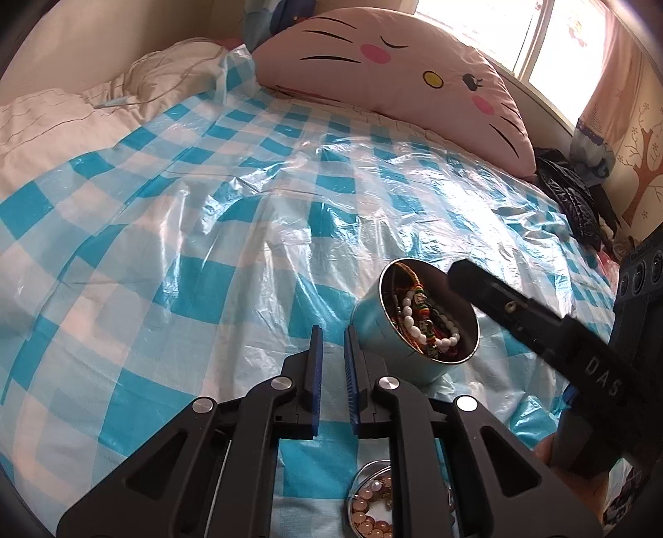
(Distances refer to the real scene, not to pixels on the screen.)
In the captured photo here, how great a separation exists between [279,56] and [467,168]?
2.098 feet

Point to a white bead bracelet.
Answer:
[419, 327]

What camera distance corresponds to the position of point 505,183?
0.630 metres

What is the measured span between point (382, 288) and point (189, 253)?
6.46 inches

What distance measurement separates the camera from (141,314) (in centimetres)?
14.3

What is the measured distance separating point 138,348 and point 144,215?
128 mm

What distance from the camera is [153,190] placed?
21.9cm

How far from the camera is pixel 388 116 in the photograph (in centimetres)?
69.5

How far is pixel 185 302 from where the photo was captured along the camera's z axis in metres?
0.168

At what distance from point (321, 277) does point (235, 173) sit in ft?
0.597

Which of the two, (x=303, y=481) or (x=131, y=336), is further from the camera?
(x=131, y=336)

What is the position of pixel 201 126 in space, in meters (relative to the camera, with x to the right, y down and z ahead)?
(-0.222, -0.250, 0.352)

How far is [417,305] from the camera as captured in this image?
208mm

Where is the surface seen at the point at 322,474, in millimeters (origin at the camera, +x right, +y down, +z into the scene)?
(-4, 118, 112)

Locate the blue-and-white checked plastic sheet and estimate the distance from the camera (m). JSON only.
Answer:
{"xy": [207, 248], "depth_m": 0.207}

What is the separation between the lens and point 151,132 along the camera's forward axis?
0.275 m

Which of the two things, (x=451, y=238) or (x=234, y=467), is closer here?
(x=234, y=467)

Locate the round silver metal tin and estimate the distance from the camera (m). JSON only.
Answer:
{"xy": [369, 331], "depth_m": 0.175}

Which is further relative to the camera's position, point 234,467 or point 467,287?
point 467,287

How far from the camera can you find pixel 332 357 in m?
0.174
